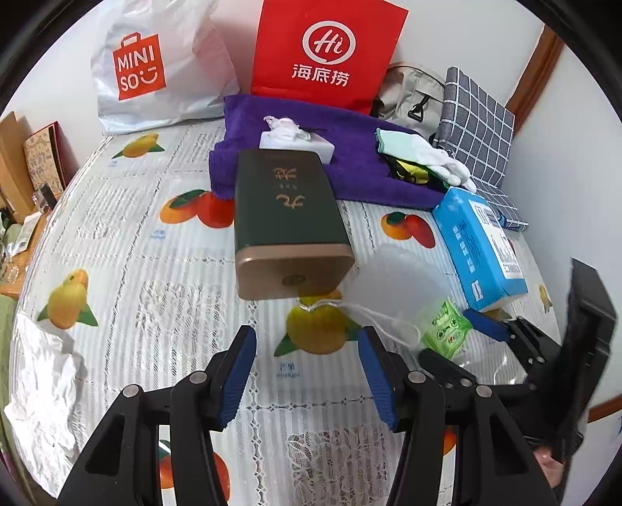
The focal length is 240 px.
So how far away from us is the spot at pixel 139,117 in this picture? Its depth is about 9.7 in.
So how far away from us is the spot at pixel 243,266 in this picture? Its depth is about 5.6 in.
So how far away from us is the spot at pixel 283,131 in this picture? Its depth is about 9.5 in.
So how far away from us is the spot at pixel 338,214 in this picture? Its depth is about 6.8 in.
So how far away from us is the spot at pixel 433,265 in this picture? Its depth is about 10.1 in.
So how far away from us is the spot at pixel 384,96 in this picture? Its depth is about 14.2 in.
